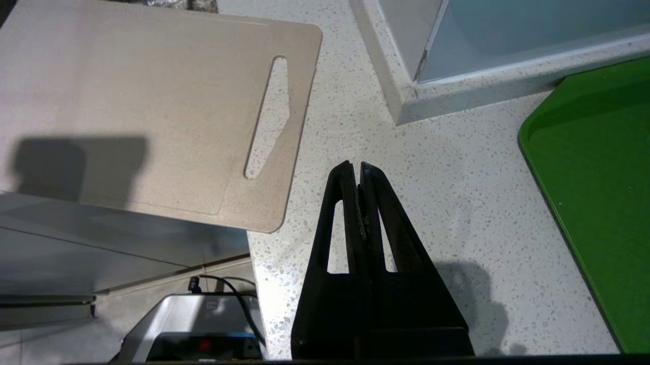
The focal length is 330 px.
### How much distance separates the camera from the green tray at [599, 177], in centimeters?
32.0 centimeters

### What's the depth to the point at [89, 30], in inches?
15.4 inches

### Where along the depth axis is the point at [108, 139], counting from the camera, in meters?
0.344 meters

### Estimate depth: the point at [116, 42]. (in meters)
0.387 meters

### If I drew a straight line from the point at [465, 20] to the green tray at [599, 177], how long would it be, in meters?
0.219 meters

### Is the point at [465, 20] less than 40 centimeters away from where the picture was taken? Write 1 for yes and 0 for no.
1

